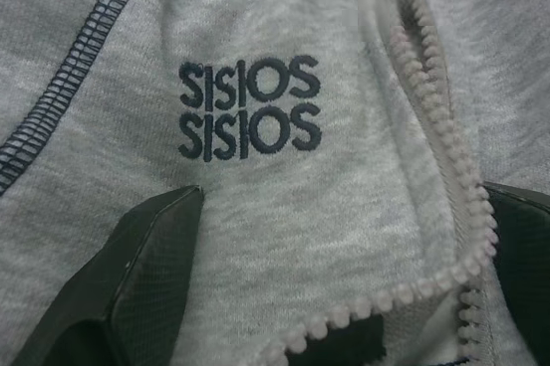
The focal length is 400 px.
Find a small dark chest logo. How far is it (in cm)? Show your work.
Location: (224, 134)
Opposite edges: (183, 112), (316, 105)
Size in the image = √((316 - 183)² + (112 - 105)²) = 133 px
Physical size ≈ 3.4 cm
Distance = focal length × physical size / size in the image = 400 × 3.4 / 133 = 10.2 cm
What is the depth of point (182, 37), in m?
0.107
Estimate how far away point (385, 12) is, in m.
0.111
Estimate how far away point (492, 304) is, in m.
0.085
